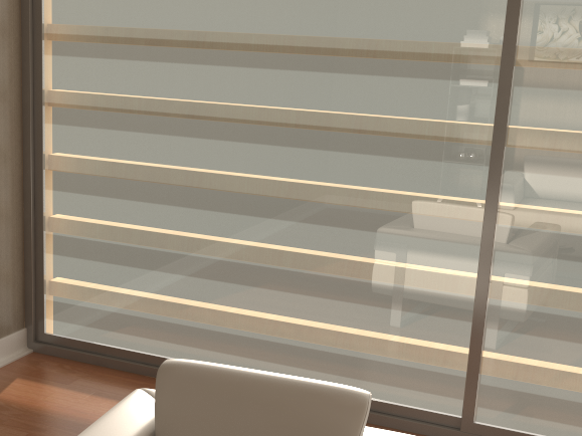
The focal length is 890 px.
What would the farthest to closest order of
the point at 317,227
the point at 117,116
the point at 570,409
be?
the point at 117,116
the point at 317,227
the point at 570,409

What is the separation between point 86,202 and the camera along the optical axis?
421 centimetres

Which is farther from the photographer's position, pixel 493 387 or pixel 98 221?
pixel 98 221

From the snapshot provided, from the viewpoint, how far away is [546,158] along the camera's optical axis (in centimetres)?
342

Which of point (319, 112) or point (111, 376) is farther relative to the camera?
point (111, 376)

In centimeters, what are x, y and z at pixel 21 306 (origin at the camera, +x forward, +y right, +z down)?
(439, -135, 44)

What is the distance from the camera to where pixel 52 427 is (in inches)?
142

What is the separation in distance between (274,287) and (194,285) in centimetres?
40

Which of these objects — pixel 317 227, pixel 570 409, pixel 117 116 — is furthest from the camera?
pixel 117 116

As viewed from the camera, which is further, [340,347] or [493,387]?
[340,347]

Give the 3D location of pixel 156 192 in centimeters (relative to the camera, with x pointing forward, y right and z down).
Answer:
(406, -62, -12)

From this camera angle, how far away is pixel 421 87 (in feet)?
11.7

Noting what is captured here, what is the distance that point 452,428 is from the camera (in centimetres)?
374

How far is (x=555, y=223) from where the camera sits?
3.44 metres

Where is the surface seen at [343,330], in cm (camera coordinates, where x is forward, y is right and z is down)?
(385, 23, 48)

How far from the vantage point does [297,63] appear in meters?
3.73

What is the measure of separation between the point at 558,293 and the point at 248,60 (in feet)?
5.18

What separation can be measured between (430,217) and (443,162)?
0.23 meters

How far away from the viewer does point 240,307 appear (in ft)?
13.2

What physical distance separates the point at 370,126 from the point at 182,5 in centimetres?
98

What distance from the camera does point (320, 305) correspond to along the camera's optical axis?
12.7 ft

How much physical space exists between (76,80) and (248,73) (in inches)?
34.1

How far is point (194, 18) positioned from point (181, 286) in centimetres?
121
